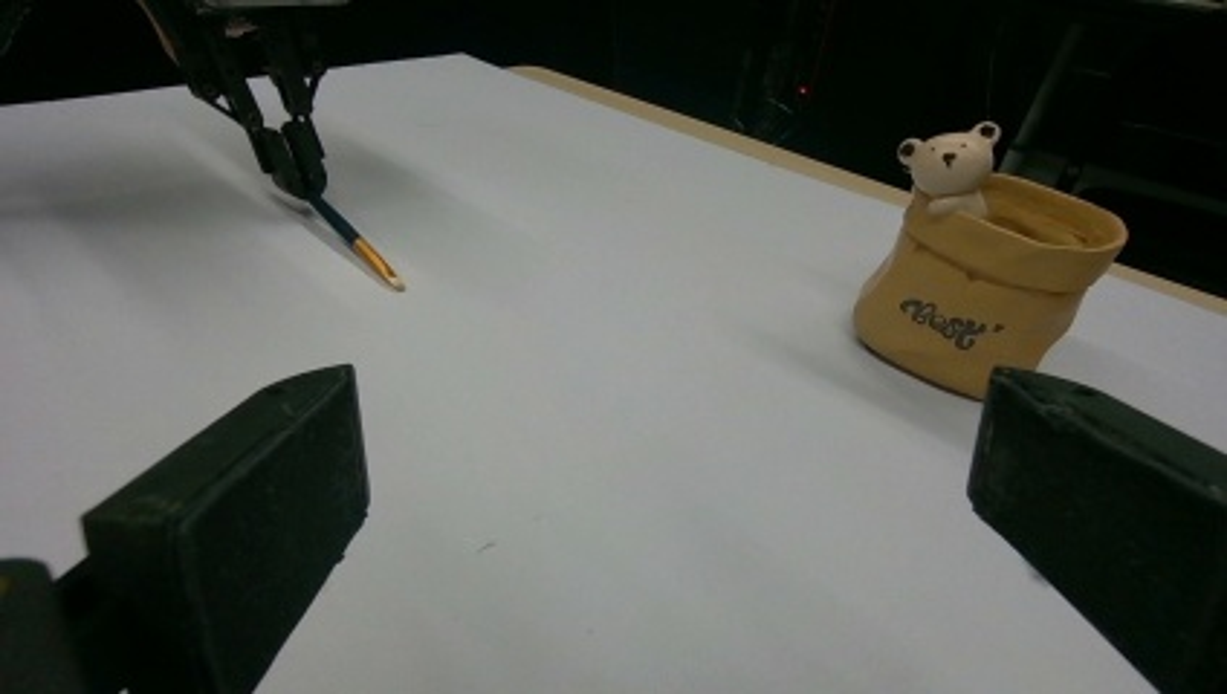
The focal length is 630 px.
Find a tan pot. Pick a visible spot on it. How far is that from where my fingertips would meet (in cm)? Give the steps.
Where the fingertips would meet: pixel (661, 394), depth ≈ 11.2 cm
Tan pot: pixel (973, 293), depth ≈ 24.7 cm
Ahead = object depth − fingertip depth = 24.7 − 11.2 = 13.5 cm
Right of the fingertips ≈ 13.5 cm
Down from the fingertips ≈ -3.0 cm
Straight-line distance = √(ahead² + right² + down²) = √(13.5² + 13.5² + (-3.0)²) = 19.3 cm
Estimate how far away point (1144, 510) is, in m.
0.063
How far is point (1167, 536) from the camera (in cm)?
6.1
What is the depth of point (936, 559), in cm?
20.5
